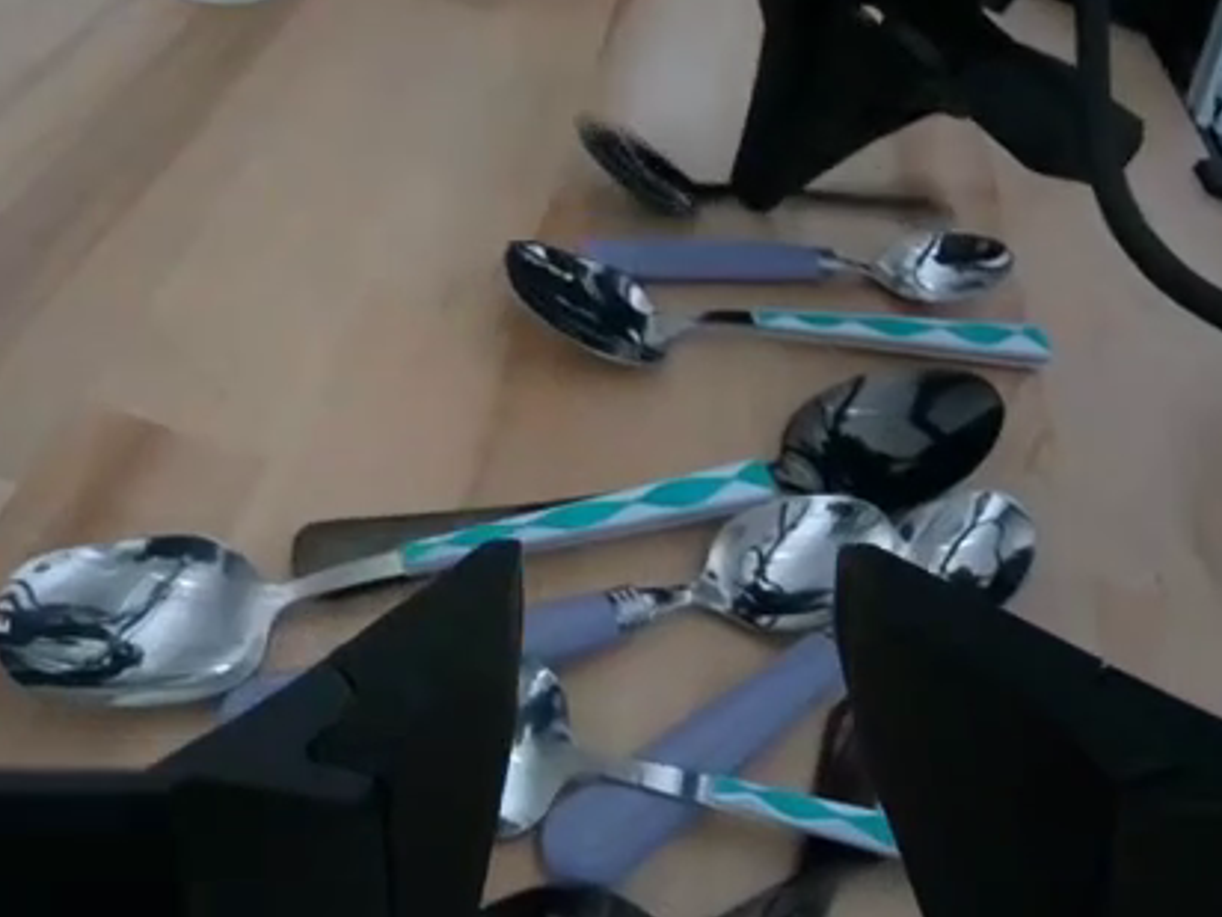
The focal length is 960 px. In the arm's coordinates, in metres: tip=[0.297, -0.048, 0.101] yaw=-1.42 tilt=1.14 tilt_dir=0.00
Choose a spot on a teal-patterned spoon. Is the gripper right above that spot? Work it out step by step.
Teal-patterned spoon: pixel (553, 764)
Where the gripper would land: (490, 891)
Error right in the image ≈ 0.008 m
Error up in the image ≈ 0.022 m
Image right, in the arm's axes = (cos(yaw), sin(yaw)) = (cos(-1.42), sin(-1.42)) = (0.150, -0.989)
Image up, in the arm's axes = (-sin(yaw), cos(yaw)) = (0.989, 0.150)
Move = error right × image right + error up × image up = 0.008 × (0.150, -0.989) + 0.022 × (0.989, 0.150) = (0.023, -0.005) m
New position = tip + move = (0.297, -0.048) + (0.023, -0.005) = (0.320, -0.053) m
Distance to move = √(0.023² + (-0.005)²) = 0.024 m
Lined up (within 0.02 m)? 0.024 ≥ 0.02, so no
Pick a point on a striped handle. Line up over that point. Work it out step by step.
Striped handle: pixel (698, 497)
Where the gripper would land: (490, 891)
Error right in the image ≈ 0.040 m
Error up in the image ≈ 0.089 m
Image right, in the arm's axes = (cos(yaw), sin(yaw)) = (cos(-1.42), sin(-1.42)) = (0.150, -0.989)
Image up, in the arm's axes = (-sin(yaw), cos(yaw)) = (0.989, 0.150)
Move = error right × image right + error up × image up = 0.040 × (0.150, -0.989) + 0.089 × (0.989, 0.150) = (0.094, -0.026) m
New position = tip + move = (0.297, -0.048) + (0.094, -0.026) = (0.391, -0.074) m
Distance to move = √(0.094² + (-0.026)²) = 0.098 m
Lined up before moving (within 0.02 m)? 0.098 ≥ 0.02, so no
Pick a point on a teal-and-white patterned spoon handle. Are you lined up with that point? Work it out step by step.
Teal-and-white patterned spoon handle: pixel (941, 339)
Where the gripper would land: (490, 891)
Error right in the image ≈ 0.132 m
Error up in the image ≈ 0.178 m
Image right, in the arm's axes = (cos(yaw), sin(yaw)) = (cos(-1.42), sin(-1.42)) = (0.150, -0.989)
Image up, in the arm's axes = (-sin(yaw), cos(yaw)) = (0.989, 0.150)
Move = error right × image right + error up × image up = 0.132 × (0.150, -0.989) + 0.178 × (0.989, 0.150) = (0.196, -0.104) m
New position = tip + move = (0.297, -0.048) + (0.196, -0.104) = (0.493, -0.152) m
Distance to move = √(0.196² + (-0.104)²) = 0.222 m
Lined up (within 0.02 m)? 0.222 ≥ 0.02, so no
